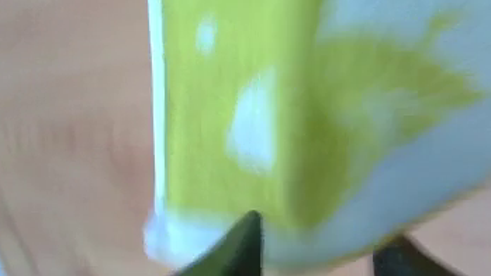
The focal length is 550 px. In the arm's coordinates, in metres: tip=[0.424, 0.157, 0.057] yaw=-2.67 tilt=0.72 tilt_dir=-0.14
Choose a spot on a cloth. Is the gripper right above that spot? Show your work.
Cloth: pixel (398, 3)
Going straight down, the gripper lands at: (320, 225)
Gap right in the image ≈ 0.005 m
Gap up in the image ≈ 0.056 m
Image right, in the arm's axes = (cos(yaw), sin(yaw)) = (cos(-2.67), sin(-2.67)) = (-0.891, -0.454)
Image up, in the arm's axes = (-sin(yaw), cos(yaw)) = (0.454, -0.891)
Move = gap right * image right + gap up * image up = 0.005 * (-0.891, -0.454) + 0.056 * (0.454, -0.891) = (0.021, -0.052) m
Target = tip + move = (0.424, 0.157) + (0.021, -0.052) = (0.445, 0.105) m
Distance to move = sqrt(0.021^2 + (-0.052)^2) = 0.056 m
Lined up (within 0.02 m)? 0.056 >= 0.02, so no
